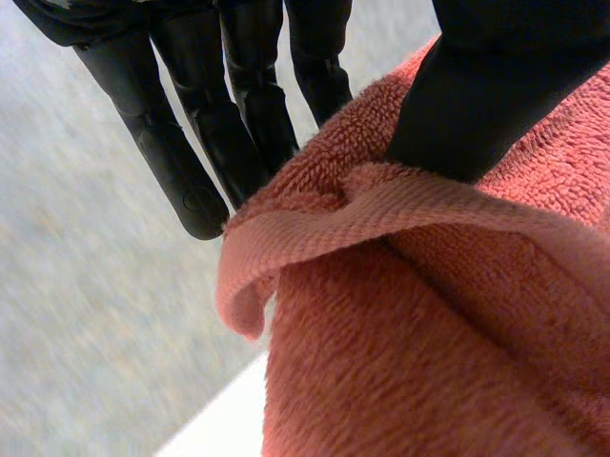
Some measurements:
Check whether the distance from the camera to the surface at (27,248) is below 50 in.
Yes.
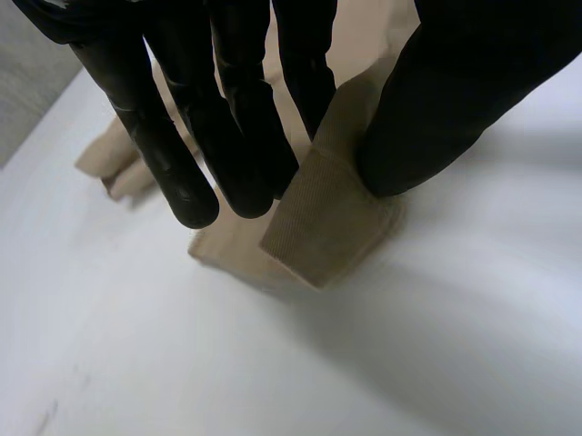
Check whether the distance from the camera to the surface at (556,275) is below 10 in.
Yes.
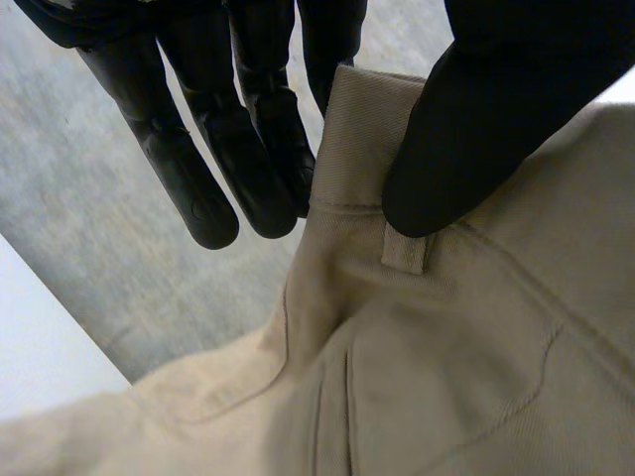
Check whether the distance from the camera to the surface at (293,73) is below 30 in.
Yes.
